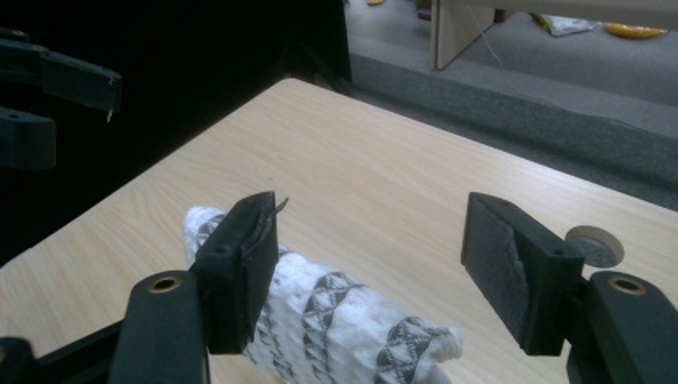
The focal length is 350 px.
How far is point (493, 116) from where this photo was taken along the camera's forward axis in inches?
56.02

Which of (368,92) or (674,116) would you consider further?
(368,92)

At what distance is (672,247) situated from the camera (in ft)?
1.069

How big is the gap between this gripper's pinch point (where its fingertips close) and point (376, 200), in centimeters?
31.1

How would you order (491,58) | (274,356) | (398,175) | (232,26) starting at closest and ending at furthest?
(274,356) → (398,175) → (232,26) → (491,58)

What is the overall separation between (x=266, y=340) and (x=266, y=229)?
0.126m

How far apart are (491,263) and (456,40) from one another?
1.843m

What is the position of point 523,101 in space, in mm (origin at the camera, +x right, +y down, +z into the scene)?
(774, -377, 1446)

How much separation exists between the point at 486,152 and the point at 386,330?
38.1 centimetres

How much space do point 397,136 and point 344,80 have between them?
109.5 cm

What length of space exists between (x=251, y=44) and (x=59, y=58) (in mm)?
1270

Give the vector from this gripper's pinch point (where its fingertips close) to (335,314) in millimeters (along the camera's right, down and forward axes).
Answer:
(-10, 40, 20)

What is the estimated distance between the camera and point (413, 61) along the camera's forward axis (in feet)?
5.904

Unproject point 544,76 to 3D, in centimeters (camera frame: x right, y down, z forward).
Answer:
(91.6, -51.5, 153.6)

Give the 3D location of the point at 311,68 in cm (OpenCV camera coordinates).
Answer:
(-12.3, -55.6, 156.0)

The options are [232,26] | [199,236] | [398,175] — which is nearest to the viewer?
[199,236]

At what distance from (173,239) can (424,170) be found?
32.7 centimetres

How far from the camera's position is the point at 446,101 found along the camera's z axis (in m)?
1.539

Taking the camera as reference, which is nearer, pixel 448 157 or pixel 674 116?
pixel 448 157

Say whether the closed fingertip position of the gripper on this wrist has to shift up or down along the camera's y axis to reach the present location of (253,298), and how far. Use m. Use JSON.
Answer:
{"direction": "down", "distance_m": 0.017}

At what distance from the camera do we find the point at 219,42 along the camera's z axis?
4.065ft

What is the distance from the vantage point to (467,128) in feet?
4.601

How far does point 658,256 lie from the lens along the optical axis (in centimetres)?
32.2

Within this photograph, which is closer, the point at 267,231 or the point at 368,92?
the point at 267,231

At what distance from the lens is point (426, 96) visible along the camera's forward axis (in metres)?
1.589

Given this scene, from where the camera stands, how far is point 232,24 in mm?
1253

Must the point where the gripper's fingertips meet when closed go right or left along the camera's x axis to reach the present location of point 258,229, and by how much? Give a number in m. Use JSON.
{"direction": "left", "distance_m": 0.028}
